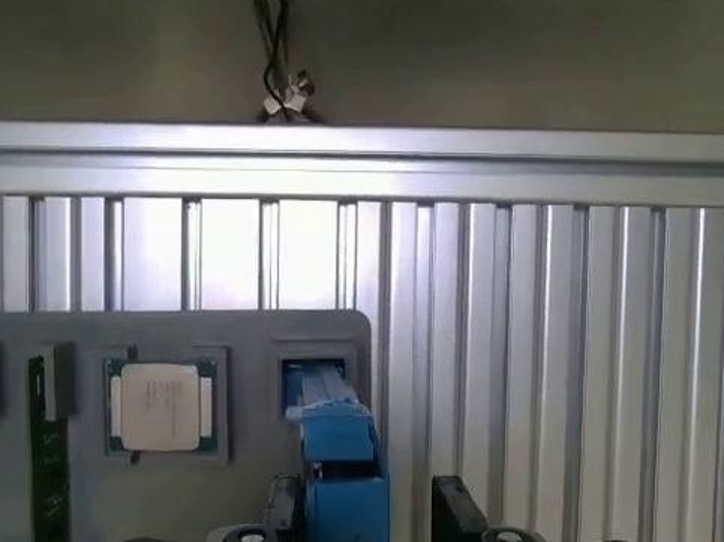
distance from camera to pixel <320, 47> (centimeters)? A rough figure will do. 113 centimeters
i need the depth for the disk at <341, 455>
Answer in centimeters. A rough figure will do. 14 centimeters
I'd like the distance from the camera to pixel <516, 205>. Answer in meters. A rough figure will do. 0.31 meters
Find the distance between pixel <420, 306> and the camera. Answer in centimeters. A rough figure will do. 30 centimeters
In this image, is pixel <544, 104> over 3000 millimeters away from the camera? no
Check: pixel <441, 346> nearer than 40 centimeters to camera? yes
